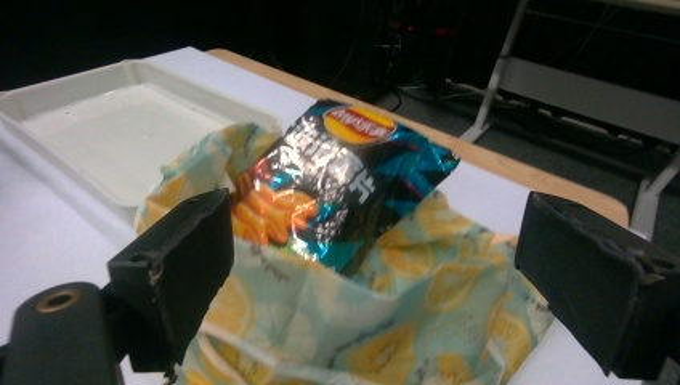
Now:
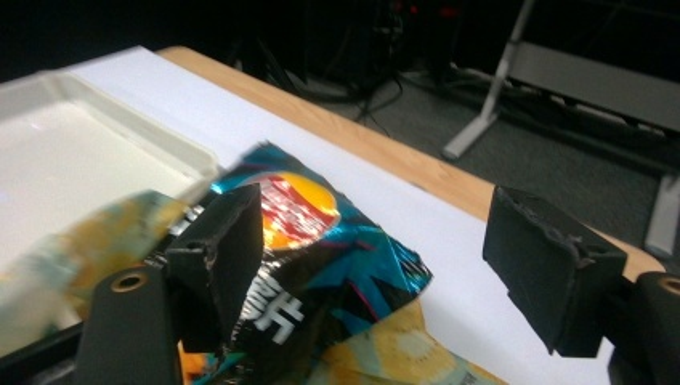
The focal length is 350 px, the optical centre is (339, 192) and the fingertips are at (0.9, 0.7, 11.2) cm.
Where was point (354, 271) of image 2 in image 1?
[404, 168]
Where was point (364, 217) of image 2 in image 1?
[412, 129]
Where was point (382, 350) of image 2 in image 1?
[424, 221]
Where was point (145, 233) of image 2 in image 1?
[247, 154]
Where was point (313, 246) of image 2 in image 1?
[382, 141]
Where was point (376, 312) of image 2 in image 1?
[421, 193]
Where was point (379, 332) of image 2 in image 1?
[421, 212]
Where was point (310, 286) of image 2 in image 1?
[379, 170]
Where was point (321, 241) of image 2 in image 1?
[387, 139]
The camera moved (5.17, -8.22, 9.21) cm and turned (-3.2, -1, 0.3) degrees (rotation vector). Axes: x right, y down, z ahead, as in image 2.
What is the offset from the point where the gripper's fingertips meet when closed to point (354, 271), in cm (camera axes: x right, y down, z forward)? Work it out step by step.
Match in image 1: (404, 168)
Lens distortion: small
Corrected for the turn = (404, 168) rotated by (3.2, 1, -0.3) degrees = (411, 148)
Parallax in y = 148 - 271 = -123 px
Pixels from centre = 148 - 192 = -44 px
Depth = (focal length * move down - pixels from centre * move ahead) / parallax = (350 * (-8.22) - (-44) * 9.21) / (-123) = (-2877 - (-405.24)) / (-123) = -2471.76 / (-123) = 20.1 cm
Right of the camera = (x - centre x) * depth / focal length = (354 - 339) * 20.1 / 350 = 0.9 cm
Down from the camera = (y - centre y) * depth / focal length = (271 - 192) * 20.1 / 350 = 4.5 cm
From the fingertips = (right, down, depth) - fingertips = (0.9, 4.5, 20.1) - (0.9, 0.7, 11.2) = (0.0, 3.8, 8.9) cm
Between the fingers? no
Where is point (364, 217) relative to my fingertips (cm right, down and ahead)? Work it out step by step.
Match in image 1: (412, 129)
Lens distortion: small
Corrected for the turn = (412, 129) rotated by (3.2, 1, -0.3) degrees = (419, 108)
Parallax in y = 108 - 217 = -109 px
Pixels from centre = 108 - 192 = -84 px
Depth = (focal length * move down - pixels from centre * move ahead) / parallax = (350 * (-8.22) - (-84) * 9.21) / (-109) = (-2877 - (-773.64)) / (-109) = -2103.36 / (-109) = 19.3 cm
Right of the camera = (x - centre x) * depth / focal length = (364 - 339) * 19.3 / 350 = 1.4 cm
Down from the camera = (y - centre y) * depth / focal length = (217 - 192) * 19.3 / 350 = 1.4 cm
From the fingertips = (right, down, depth) - fingertips = (1.4, 1.4, 19.3) - (0.9, 0.7, 11.2) = (0.5, 0.7, 8.1) cm
Between the fingers? no
